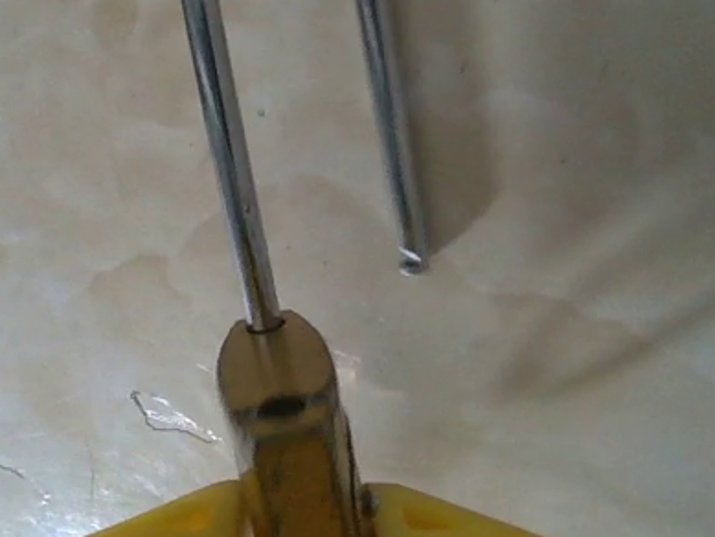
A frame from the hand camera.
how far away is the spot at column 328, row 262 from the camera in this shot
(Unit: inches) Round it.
4 in

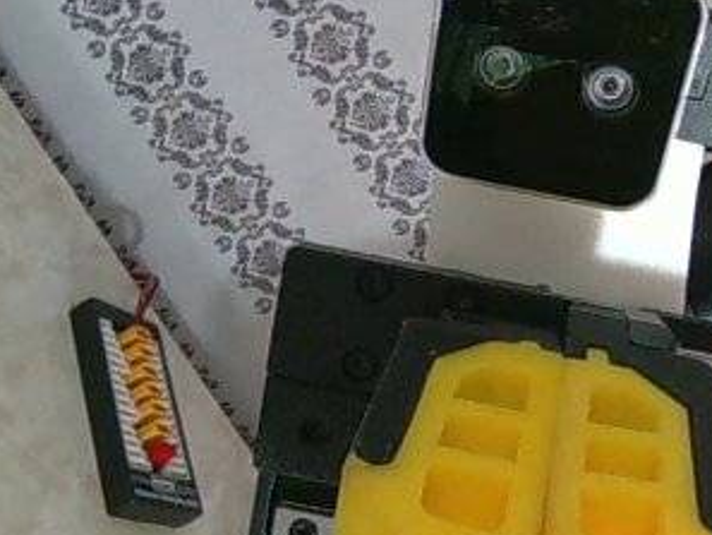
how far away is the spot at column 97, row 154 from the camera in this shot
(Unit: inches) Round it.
31 in

